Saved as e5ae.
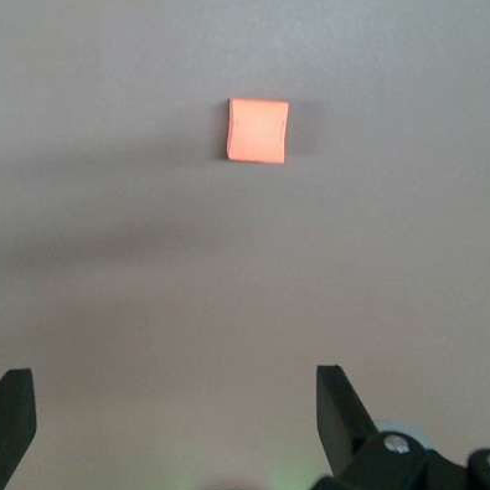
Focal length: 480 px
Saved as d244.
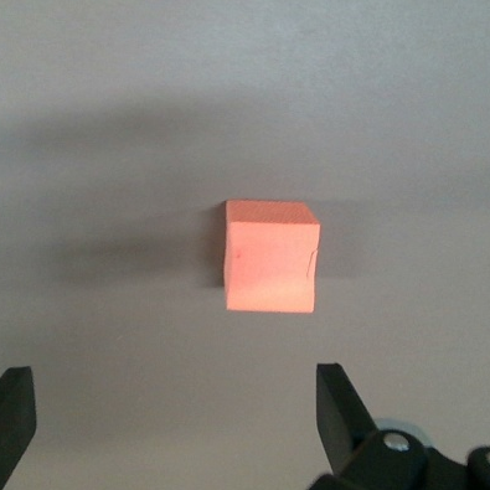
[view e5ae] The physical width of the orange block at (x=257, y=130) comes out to 6.3 cm.
